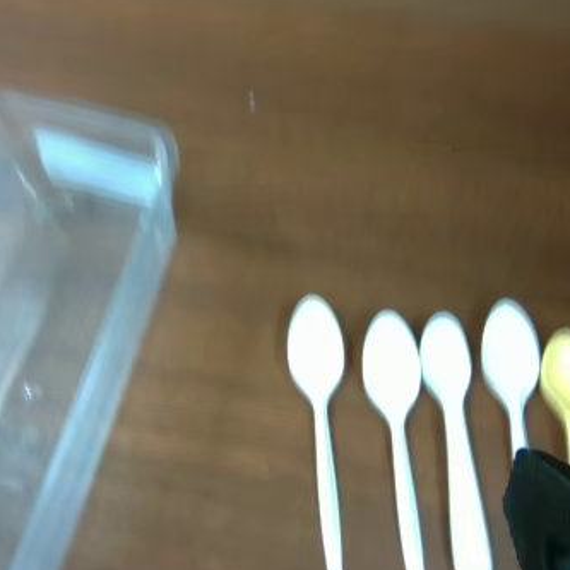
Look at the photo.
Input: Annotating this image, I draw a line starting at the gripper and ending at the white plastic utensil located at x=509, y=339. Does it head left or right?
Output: right
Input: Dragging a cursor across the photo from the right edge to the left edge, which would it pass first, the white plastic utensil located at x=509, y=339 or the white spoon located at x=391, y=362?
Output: the white plastic utensil
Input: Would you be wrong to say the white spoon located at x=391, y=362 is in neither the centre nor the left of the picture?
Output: no
